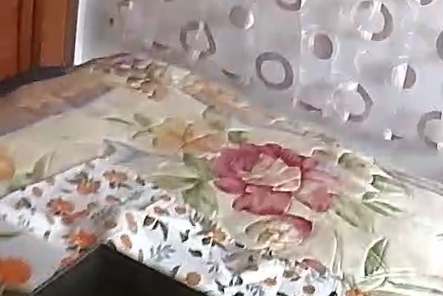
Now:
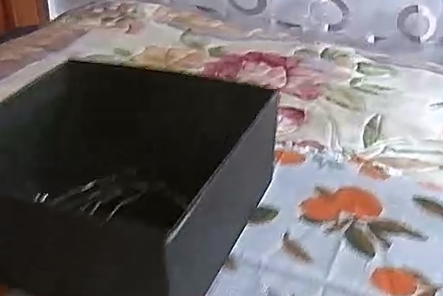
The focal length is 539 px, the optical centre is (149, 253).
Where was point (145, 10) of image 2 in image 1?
[172, 76]
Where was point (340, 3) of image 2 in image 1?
[365, 94]
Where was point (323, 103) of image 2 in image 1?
[332, 217]
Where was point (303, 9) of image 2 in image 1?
[327, 93]
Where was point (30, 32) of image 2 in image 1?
[53, 76]
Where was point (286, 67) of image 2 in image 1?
[302, 169]
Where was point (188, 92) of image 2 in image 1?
out of view
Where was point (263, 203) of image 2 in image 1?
out of view
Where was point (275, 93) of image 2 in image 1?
out of view
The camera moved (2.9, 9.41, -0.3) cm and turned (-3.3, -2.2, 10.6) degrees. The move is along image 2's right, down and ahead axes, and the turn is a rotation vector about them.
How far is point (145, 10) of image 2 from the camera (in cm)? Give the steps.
Match in image 1: (172, 76)
Lens distortion: too large to triangulate
Estimated depth ≈ 130.8 cm
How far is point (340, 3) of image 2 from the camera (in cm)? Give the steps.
Match in image 1: (365, 94)
Lens distortion: too large to triangulate
Estimated depth ≈ 172.4 cm
